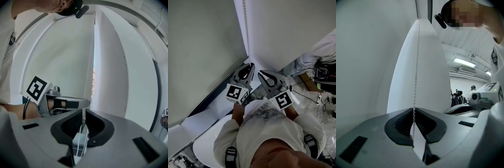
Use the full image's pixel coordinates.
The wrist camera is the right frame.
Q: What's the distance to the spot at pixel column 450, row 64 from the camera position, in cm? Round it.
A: Roughly 225 cm.
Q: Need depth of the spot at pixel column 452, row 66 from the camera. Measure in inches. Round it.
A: The spot at pixel column 452, row 66 sits about 93 in away.
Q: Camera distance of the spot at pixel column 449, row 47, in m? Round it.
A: About 1.34 m from the camera.
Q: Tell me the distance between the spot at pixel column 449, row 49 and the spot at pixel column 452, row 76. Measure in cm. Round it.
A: Somewhere around 177 cm.
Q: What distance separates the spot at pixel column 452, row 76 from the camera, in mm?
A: It's about 2699 mm away.
